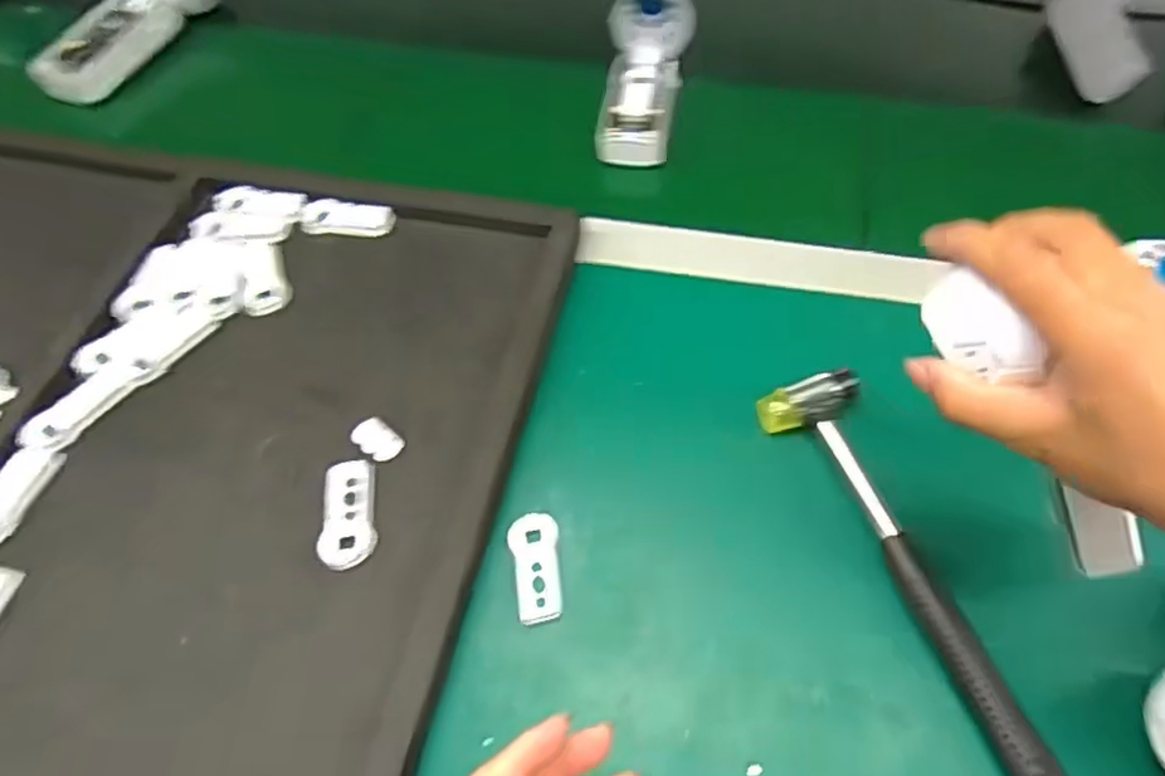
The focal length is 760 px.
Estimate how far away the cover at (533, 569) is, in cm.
41.3
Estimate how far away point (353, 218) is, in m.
0.525
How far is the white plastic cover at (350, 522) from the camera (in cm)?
41.4
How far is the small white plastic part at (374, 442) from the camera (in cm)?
43.4
